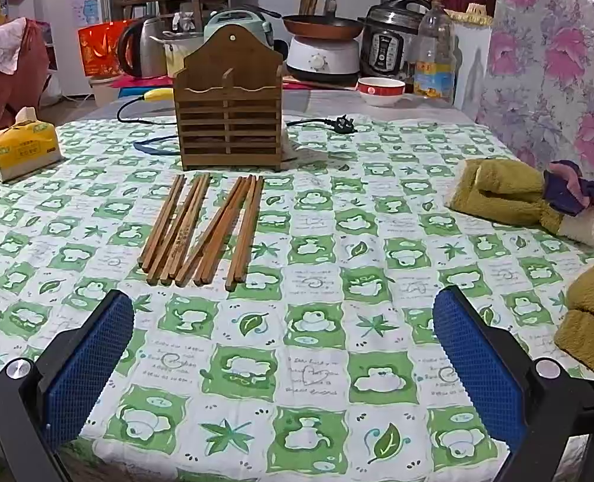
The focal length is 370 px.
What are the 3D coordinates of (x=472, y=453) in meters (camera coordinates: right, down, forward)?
(0.104, 0.132, 0.174)

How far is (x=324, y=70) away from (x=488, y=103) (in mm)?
469

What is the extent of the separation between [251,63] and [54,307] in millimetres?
399

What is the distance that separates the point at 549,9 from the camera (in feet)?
1.469

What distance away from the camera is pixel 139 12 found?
1.962 m

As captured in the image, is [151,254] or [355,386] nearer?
[355,386]

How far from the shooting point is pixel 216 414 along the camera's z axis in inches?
7.80

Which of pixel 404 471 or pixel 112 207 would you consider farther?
pixel 112 207

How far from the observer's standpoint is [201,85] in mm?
475

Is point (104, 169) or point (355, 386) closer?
point (355, 386)

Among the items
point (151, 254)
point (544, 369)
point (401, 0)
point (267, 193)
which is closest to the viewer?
point (544, 369)

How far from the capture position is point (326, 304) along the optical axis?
284 mm

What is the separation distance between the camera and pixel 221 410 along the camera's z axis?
20.1cm

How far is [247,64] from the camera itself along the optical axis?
0.466 m

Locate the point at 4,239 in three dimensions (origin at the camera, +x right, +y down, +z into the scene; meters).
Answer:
(-0.334, 0.012, 0.322)

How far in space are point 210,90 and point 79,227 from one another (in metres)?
0.239

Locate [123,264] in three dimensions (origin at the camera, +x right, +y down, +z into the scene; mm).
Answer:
(-161, 26, 314)

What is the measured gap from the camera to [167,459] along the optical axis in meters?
0.169

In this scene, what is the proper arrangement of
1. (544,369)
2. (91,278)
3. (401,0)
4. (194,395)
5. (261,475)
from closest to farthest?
1. (544,369)
2. (261,475)
3. (194,395)
4. (91,278)
5. (401,0)

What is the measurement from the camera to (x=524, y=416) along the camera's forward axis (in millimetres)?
60

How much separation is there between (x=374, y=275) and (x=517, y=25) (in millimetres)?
656

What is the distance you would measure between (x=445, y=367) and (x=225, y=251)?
21.9cm
